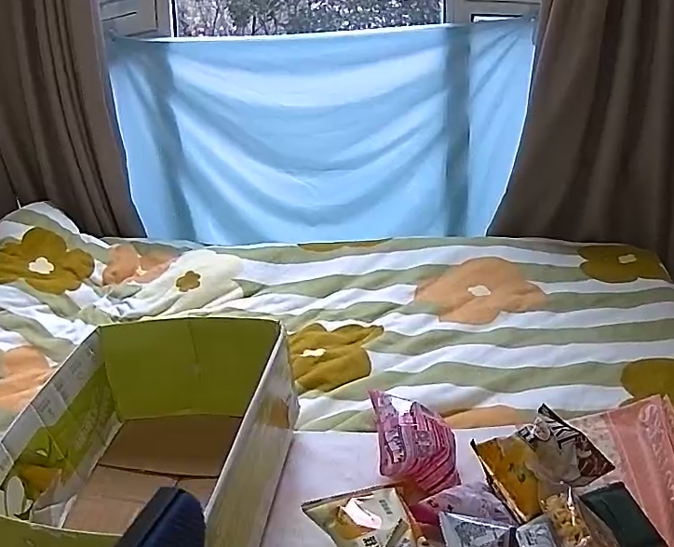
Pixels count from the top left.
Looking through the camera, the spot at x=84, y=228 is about 5.7 feet away.
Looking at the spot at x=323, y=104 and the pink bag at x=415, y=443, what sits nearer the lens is the pink bag at x=415, y=443.
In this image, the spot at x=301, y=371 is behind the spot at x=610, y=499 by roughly 1.9 feet.
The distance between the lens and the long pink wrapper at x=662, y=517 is 1.5 feet.
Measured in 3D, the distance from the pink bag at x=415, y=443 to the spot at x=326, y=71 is 4.5 feet.
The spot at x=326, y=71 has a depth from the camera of 5.4 feet.
